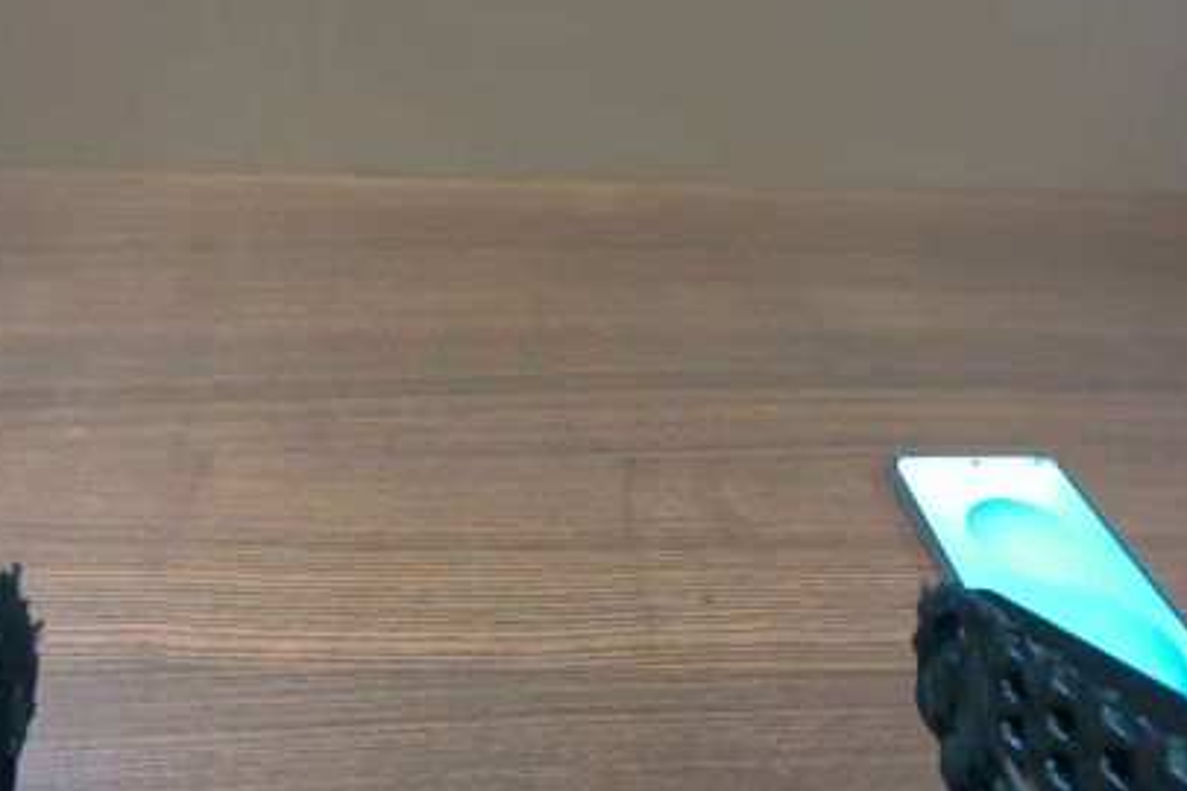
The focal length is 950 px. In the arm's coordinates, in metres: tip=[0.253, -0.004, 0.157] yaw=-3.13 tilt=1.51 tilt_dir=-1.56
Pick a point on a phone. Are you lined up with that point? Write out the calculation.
Phone: at (1018, 540)
Where the gripper would land, going straight down: below the image
Gap right in the image: about 0.200 m
Gap up in the image: about 0.196 m
Image right, in the arm's axes = (cos(yaw), sin(yaw)) = (cos(-3.13), sin(-3.13)) = (-1.000, -0.012)
Image up, in the arm's axes = (-sin(yaw), cos(yaw)) = (0.012, -1.000)
Move = gap right * image right + gap up * image up = 0.200 * (-1.000, -0.012) + 0.196 * (0.012, -1.000) = (-0.198, -0.198) m
New position = tip + move = (0.253, -0.004) + (-0.198, -0.198) = (0.055, -0.202) m
Distance to move = sqrt((-0.198)^2 + (-0.198)^2) = 0.280 m
Lined up (within 0.02 m)? 0.280 >= 0.02, so no
